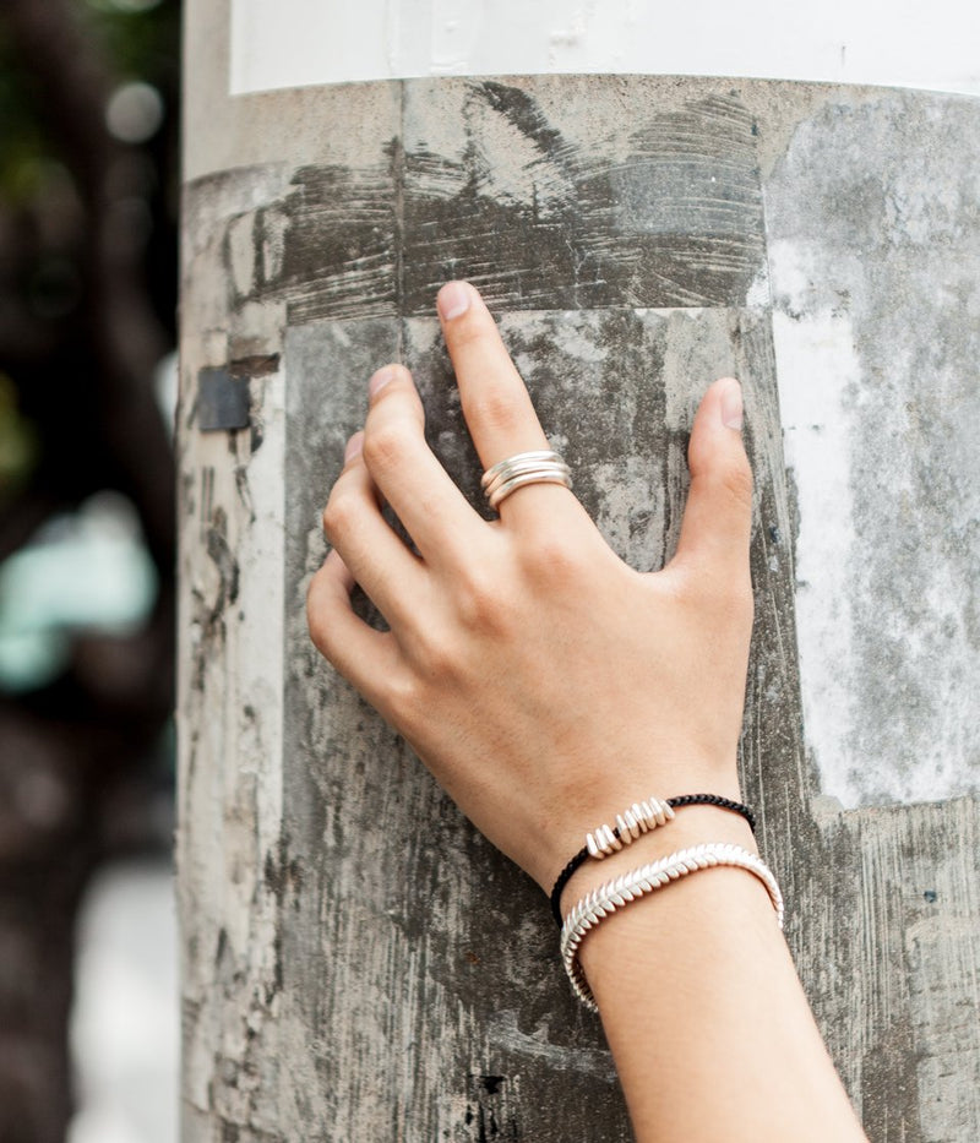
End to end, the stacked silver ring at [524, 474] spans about 2.4 centimetres.
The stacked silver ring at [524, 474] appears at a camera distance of 49.5 centimetres.
